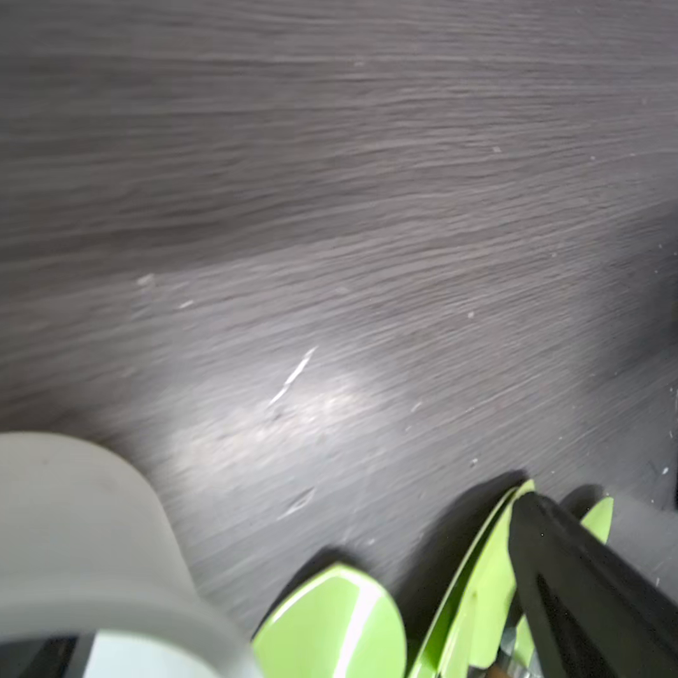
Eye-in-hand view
Prompt: Looking at this frame, should the TCP go left to align with the glossy lime-green shovel at pixel [334, 632]?
1) No
2) Yes
Response: 1) No

Prompt: Along the line the hand is pointing, how far ahead of the fingertips does the glossy lime-green shovel at pixel [334, 632] lie?
1) 4.5 cm
2) 2.7 cm
Response: 2) 2.7 cm

